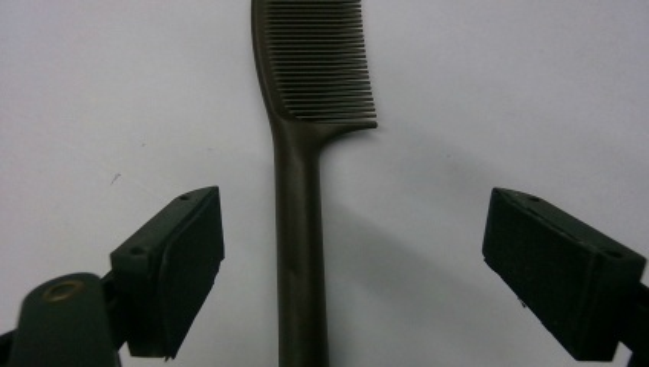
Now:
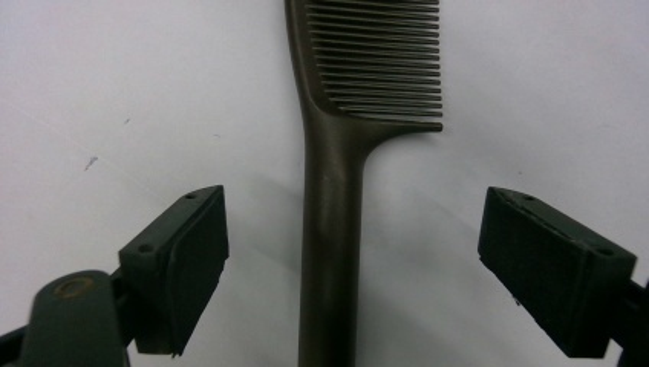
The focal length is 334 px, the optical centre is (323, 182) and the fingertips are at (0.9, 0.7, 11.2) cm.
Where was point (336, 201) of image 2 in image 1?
[298, 192]
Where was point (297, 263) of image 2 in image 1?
[274, 261]
